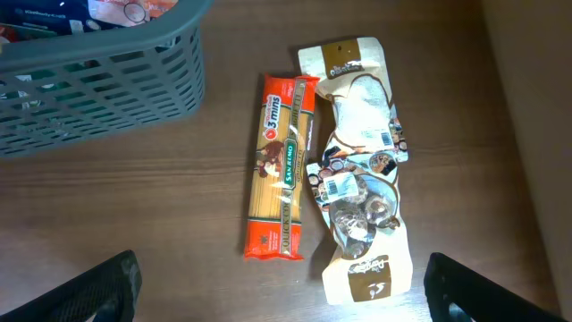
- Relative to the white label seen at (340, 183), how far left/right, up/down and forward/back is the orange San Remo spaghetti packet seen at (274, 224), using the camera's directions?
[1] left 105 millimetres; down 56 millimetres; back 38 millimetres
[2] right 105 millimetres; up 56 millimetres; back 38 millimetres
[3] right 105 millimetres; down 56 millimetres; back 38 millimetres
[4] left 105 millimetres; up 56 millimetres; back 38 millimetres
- 1
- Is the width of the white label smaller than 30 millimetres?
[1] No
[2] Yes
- 1
